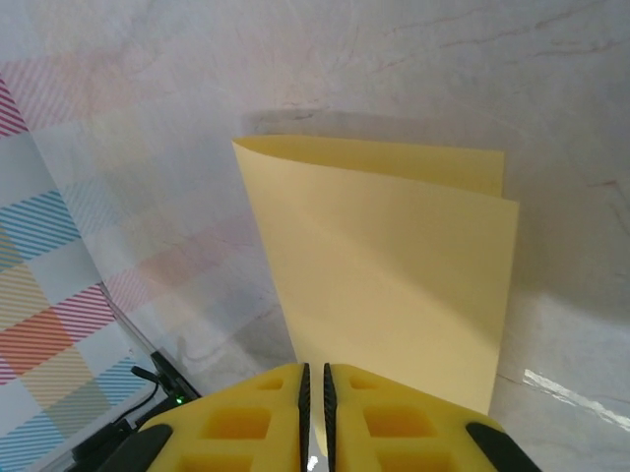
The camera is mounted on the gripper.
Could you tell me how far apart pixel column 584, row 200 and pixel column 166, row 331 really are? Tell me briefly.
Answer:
The 3D distance between pixel column 584, row 200 and pixel column 166, row 331 comes to 41.7 cm.
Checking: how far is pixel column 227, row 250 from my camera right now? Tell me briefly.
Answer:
From the viewpoint of this photo, pixel column 227, row 250 is 20.7 cm away.
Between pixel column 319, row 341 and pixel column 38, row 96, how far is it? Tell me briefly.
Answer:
The 3D distance between pixel column 38, row 96 and pixel column 319, row 341 comes to 37.1 cm.
